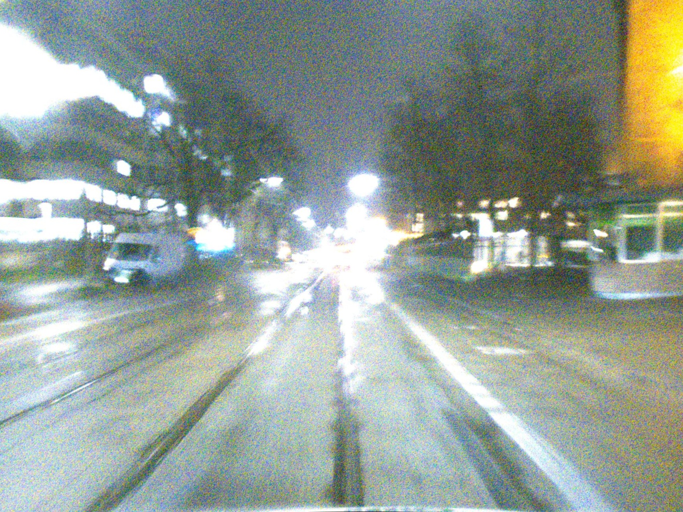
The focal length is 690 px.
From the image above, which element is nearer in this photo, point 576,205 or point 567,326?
point 567,326

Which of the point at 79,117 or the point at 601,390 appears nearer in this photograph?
the point at 601,390

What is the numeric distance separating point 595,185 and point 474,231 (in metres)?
17.2

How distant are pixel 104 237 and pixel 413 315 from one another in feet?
134

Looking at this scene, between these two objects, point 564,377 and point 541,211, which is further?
point 541,211

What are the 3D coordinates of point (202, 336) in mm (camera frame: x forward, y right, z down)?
(13105, -2609, 1444)

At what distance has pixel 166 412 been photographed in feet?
22.2

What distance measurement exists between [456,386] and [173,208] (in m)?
33.5

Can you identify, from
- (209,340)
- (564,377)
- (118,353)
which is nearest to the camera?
(564,377)

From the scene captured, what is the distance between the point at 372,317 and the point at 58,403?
426 inches

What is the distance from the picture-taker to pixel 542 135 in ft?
182

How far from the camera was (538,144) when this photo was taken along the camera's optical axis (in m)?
55.0

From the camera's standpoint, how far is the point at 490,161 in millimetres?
64965

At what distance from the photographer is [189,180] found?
43469 millimetres

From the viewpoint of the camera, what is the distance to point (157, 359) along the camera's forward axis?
10243mm

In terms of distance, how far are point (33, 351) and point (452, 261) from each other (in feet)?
107

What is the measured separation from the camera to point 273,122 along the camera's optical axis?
44.3 metres

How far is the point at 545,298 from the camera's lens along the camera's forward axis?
23328 millimetres

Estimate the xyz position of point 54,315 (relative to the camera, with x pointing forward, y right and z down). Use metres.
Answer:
(18.39, -7.54, 1.50)

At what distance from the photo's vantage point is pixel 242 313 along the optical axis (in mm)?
18304

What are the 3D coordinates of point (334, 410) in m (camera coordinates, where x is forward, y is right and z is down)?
(7.19, -0.07, 1.54)

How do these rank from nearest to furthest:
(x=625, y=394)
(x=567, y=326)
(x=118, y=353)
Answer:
(x=625, y=394) < (x=118, y=353) < (x=567, y=326)

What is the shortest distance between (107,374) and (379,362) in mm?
3730
